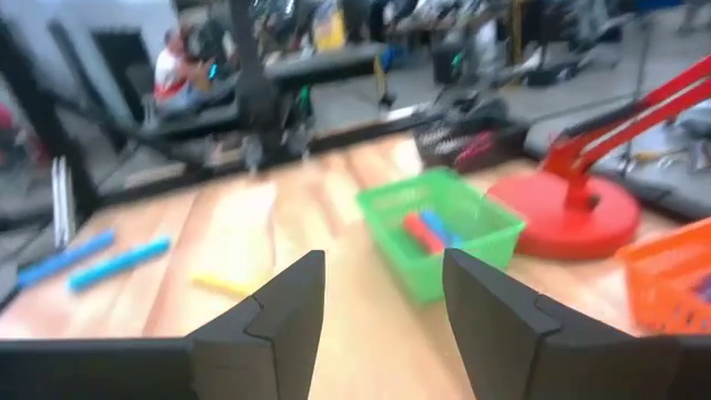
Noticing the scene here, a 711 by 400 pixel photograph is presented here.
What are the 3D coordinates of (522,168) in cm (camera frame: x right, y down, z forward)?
(24.9, -5.0, 52.2)

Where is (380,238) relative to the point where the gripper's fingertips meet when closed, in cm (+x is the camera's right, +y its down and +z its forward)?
(1.7, 1.6, 24.1)

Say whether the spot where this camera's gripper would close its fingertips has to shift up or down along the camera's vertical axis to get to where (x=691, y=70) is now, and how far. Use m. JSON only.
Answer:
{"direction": "up", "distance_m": 0.111}

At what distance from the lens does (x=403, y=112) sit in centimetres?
87.1

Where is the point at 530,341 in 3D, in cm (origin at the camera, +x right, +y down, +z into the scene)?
(3.2, 2.5, 6.4)

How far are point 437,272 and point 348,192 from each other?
0.281 metres

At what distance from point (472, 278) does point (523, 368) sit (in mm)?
23

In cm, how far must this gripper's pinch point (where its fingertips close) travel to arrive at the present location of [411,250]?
28.3

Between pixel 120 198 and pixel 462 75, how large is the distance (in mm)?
5645

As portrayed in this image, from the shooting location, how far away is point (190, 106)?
111.5cm

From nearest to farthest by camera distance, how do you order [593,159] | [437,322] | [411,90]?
[437,322]
[593,159]
[411,90]

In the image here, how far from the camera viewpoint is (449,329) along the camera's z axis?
0.946ft

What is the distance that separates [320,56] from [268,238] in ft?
2.895

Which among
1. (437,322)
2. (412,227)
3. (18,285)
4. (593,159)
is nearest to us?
(437,322)

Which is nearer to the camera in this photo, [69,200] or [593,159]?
[593,159]

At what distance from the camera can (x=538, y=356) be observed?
62 millimetres

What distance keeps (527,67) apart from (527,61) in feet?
0.851

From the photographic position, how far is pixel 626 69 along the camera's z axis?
441.1 centimetres

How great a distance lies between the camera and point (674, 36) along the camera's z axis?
17.326 ft

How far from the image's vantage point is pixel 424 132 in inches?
23.40

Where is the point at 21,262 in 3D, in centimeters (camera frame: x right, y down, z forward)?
(-50.5, 9.1, 54.3)

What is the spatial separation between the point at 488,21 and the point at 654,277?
6174mm

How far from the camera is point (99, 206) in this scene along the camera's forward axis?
695mm

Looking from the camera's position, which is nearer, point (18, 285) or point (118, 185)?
point (18, 285)

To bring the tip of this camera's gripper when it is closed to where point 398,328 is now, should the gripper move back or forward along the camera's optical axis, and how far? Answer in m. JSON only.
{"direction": "forward", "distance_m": 0.190}

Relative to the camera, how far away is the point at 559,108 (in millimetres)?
3598

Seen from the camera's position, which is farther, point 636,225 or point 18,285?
point 18,285
